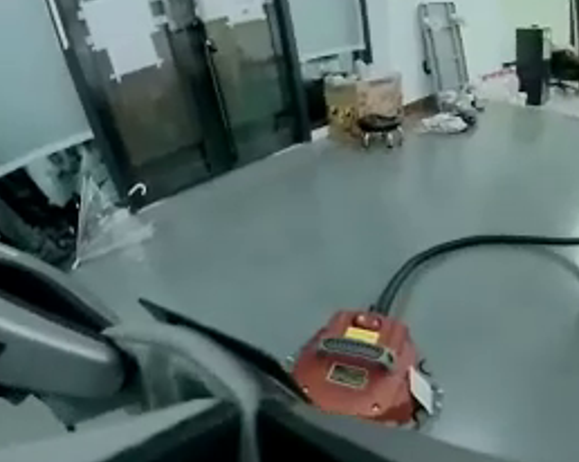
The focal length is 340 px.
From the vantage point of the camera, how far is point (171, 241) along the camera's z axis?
1.945 meters

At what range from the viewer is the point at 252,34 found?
2.469 m

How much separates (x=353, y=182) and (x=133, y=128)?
160.7 cm

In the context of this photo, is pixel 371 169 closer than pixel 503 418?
No

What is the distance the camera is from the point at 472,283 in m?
1.290

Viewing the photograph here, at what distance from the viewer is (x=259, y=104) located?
8.982 ft

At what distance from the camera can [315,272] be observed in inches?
59.47

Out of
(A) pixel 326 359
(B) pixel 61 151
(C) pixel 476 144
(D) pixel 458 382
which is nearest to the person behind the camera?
(A) pixel 326 359

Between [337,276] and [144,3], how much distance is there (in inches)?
86.35

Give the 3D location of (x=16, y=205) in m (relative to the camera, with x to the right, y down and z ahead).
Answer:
(-2.092, -0.207, 2.127)

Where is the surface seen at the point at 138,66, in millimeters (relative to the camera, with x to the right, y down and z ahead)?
(-1041, -1170, 2093)

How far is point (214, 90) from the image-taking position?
97.38 inches

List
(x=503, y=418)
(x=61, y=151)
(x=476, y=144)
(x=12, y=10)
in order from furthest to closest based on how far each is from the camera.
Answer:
(x=476, y=144) > (x=61, y=151) > (x=12, y=10) > (x=503, y=418)

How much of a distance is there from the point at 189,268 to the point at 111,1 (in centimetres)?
187.0

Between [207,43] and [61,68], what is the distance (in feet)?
3.473

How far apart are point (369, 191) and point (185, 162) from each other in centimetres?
143.2

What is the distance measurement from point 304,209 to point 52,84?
1.868 metres

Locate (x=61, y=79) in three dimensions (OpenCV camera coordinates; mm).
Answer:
(-1498, -1029, 1853)

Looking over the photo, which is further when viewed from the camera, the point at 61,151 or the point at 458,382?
the point at 61,151

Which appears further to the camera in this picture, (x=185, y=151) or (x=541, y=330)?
(x=185, y=151)

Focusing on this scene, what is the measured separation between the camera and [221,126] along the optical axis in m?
2.619

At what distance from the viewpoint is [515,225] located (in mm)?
1563

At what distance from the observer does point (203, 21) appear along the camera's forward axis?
2.219 metres
